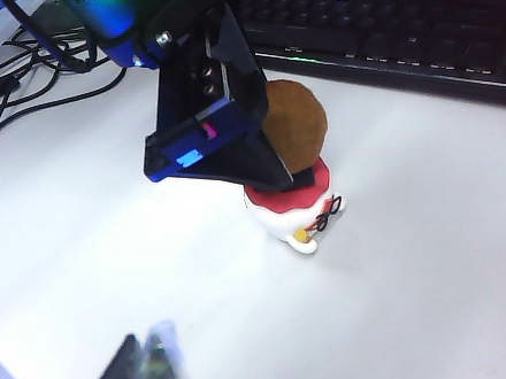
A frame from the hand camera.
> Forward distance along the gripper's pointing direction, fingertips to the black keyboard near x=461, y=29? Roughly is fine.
31 centimetres
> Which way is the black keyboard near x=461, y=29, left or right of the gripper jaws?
right
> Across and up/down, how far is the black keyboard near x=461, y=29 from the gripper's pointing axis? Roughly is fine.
20 centimetres to the right, 5 centimetres down
